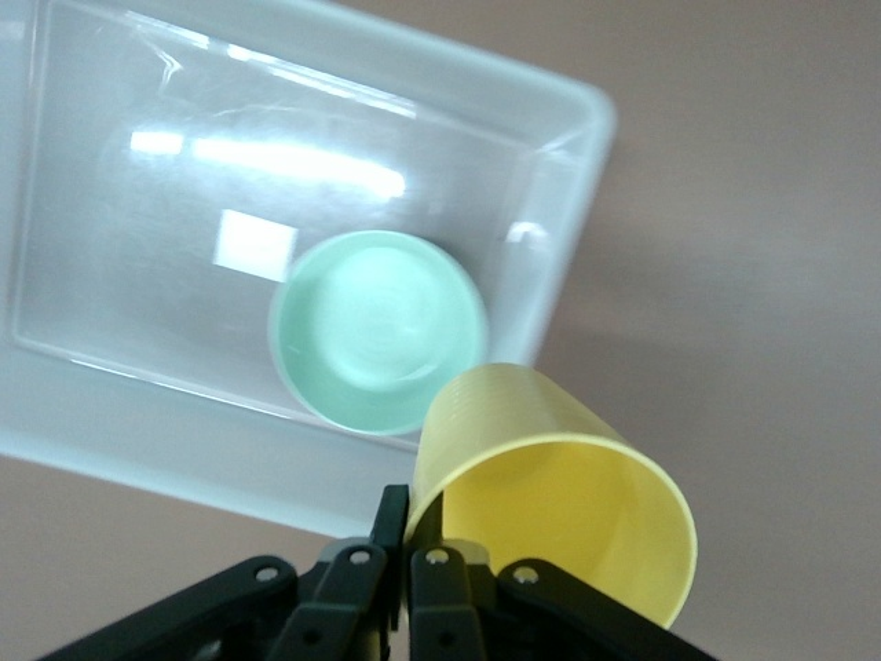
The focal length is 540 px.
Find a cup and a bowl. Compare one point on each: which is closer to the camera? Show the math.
Cup: pixel (558, 497), depth ≈ 20.8 cm
Bowl: pixel (373, 329), depth ≈ 33.9 cm
Depths: 20.8 < 33.9
Closer to the camera: cup
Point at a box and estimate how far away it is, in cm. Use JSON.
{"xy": [83, 415], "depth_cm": 29.1}
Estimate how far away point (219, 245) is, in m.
0.326
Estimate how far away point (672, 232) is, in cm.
33.2
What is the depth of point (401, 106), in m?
0.312
